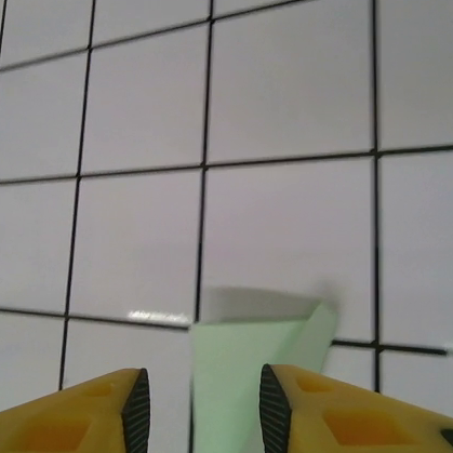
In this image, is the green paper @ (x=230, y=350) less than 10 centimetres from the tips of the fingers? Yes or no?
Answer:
No.
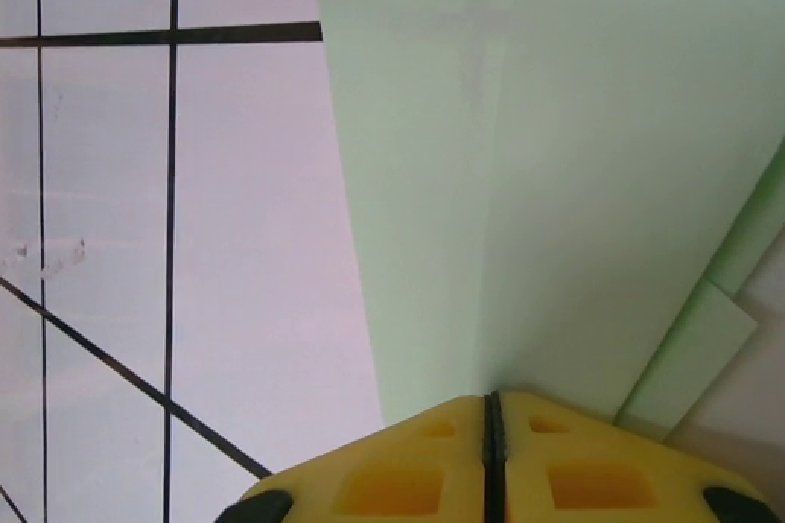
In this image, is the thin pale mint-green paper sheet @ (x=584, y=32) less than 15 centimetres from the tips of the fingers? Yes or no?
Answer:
Yes.
